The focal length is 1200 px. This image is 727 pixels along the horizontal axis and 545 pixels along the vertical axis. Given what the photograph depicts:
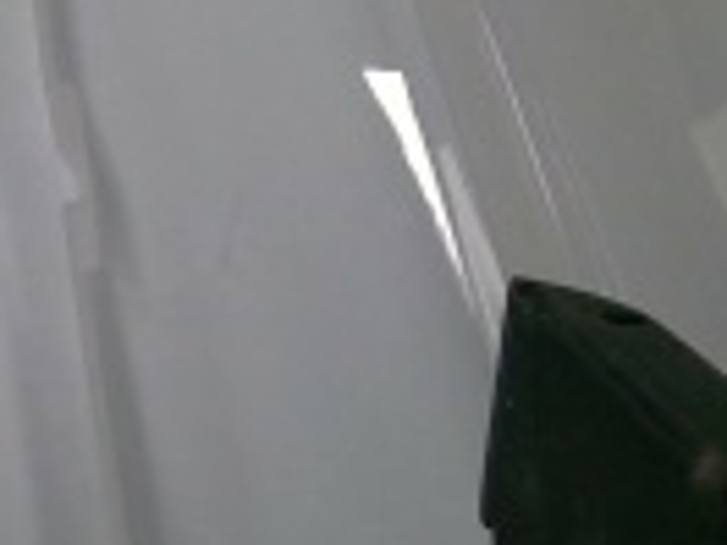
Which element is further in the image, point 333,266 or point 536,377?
point 333,266

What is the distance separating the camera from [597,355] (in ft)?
0.296

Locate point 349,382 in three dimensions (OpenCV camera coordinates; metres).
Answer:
(-0.003, 0.017, 0.187)

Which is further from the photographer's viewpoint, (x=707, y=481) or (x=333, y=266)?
(x=333, y=266)

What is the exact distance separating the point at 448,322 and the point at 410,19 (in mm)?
60

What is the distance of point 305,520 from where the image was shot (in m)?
0.176

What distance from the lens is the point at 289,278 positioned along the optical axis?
19.4 centimetres

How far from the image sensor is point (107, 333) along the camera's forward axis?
0.603 ft

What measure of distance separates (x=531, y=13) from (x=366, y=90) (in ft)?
0.117

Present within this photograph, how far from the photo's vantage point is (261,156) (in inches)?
8.01

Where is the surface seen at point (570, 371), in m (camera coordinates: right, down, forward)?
(0.014, 0.007, 0.093)

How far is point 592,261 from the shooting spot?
0.672ft

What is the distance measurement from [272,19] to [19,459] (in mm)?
93

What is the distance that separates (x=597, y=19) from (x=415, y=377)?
80mm

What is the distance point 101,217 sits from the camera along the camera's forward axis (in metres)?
0.193

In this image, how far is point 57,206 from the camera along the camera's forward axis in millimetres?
192

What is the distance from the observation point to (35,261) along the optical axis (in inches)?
7.37

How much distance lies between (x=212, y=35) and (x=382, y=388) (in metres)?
0.072

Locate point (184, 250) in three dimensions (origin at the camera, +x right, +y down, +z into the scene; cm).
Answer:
(-2.9, -0.4, 19.2)

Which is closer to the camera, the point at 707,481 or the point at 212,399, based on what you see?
the point at 707,481

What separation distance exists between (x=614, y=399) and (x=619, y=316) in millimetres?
13
